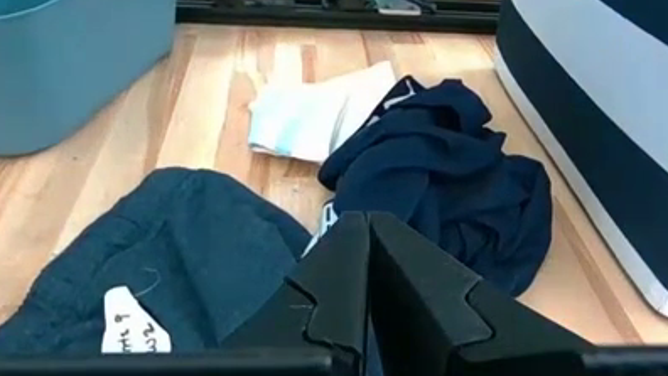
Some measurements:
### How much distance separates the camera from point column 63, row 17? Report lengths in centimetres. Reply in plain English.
Depth: 36.4 centimetres.

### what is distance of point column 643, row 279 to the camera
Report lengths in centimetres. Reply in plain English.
Its depth is about 34.1 centimetres.

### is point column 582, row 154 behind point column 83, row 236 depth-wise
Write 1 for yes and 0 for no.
1

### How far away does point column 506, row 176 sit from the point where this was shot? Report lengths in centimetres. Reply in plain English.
Looks like 35.2 centimetres.

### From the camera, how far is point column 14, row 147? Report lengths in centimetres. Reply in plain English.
39.6 centimetres from the camera.

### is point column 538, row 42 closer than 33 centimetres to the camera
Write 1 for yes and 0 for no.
0

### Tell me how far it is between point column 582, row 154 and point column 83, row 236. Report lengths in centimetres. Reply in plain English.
Around 33.5 centimetres, point to point.

